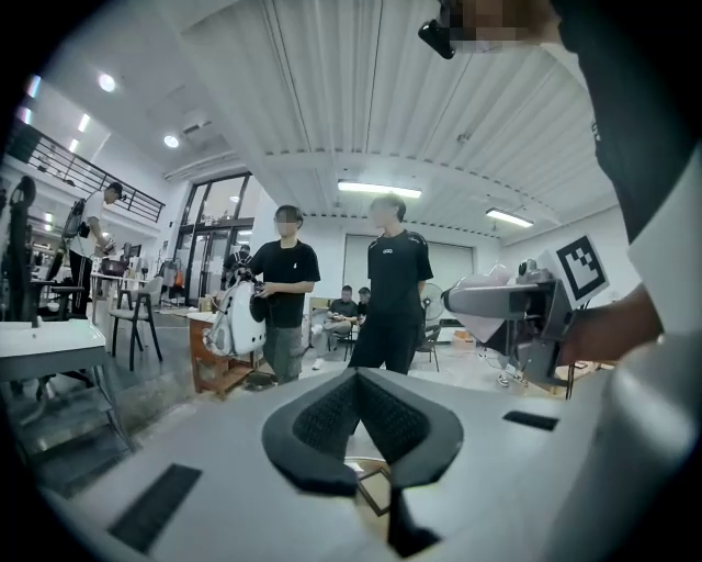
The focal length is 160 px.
What's the depth to point (484, 380) (m)? Roughly is fine.
Answer:
1.7 m
What's the depth to point (454, 217) (m)? Roughly is fine.
Answer:
3.2 m
What's the depth to point (486, 234) (m)? Roughly is fine.
Answer:
3.7 m
